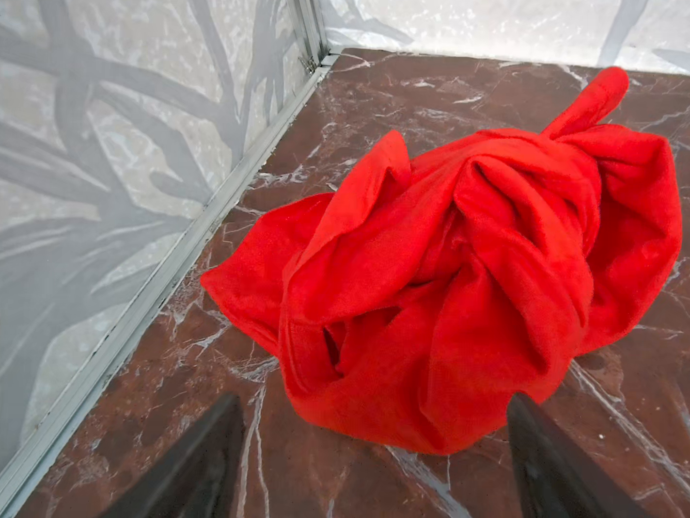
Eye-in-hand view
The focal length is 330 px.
Q: How far is the red cloth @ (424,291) in front of your fingers, counting only the direction they point in centimetres?
A: 8.3 centimeters more.
Q: Quick one: lateral offset from the jaws to the red cloth in centimetres?
A: Estimate: 2.7 centimeters right.
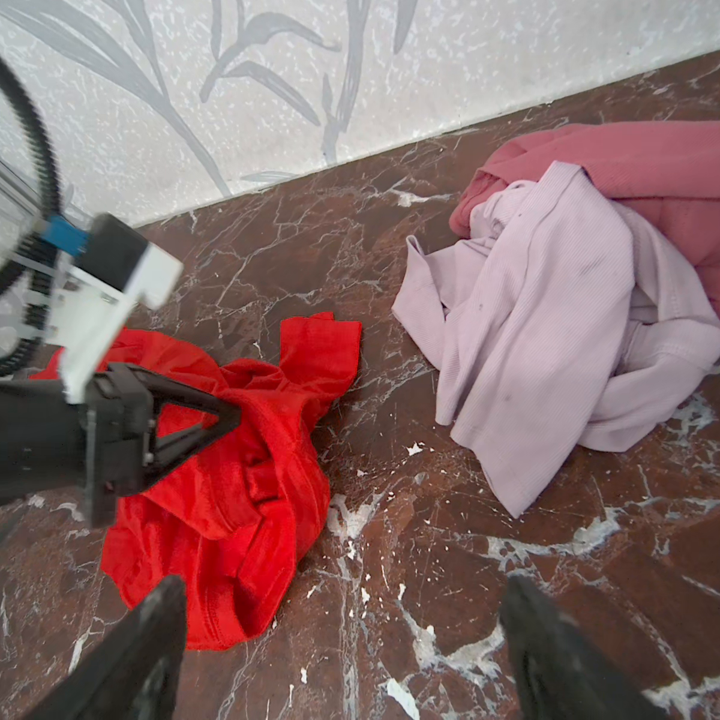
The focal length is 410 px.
Q: How far is the red cloth @ (703,178) in front of your fingers, counting only the direction they point in centimetres?
A: 20.6 centimeters more.
Q: Quick one: lateral offset from the jaws to the red cloth @ (703,178) in centimetres?
A: Estimate: 22.8 centimeters right.
